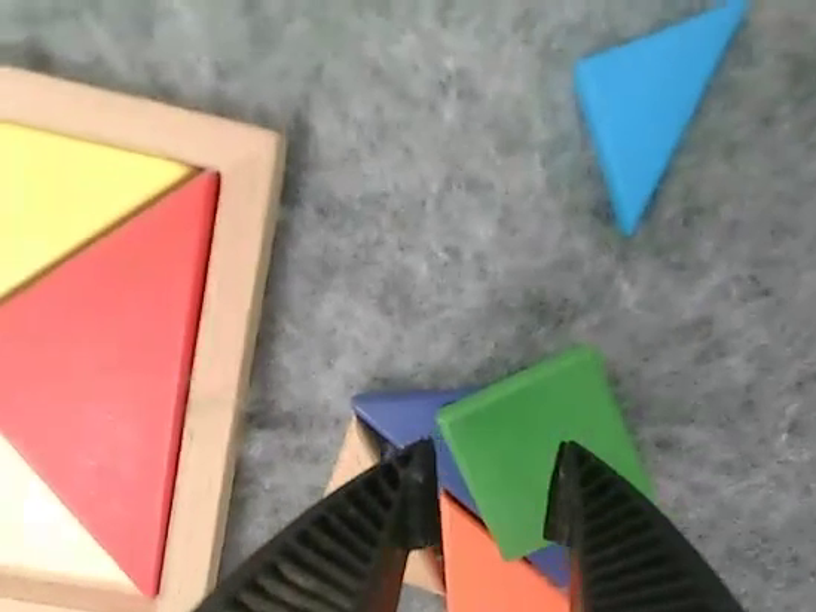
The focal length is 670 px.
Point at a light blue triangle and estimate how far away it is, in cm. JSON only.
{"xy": [654, 92], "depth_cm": 13.1}
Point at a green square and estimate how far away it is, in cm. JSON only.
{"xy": [543, 438], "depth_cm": 14.2}
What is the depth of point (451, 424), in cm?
14.1
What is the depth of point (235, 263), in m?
0.14
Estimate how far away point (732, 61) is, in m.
0.14
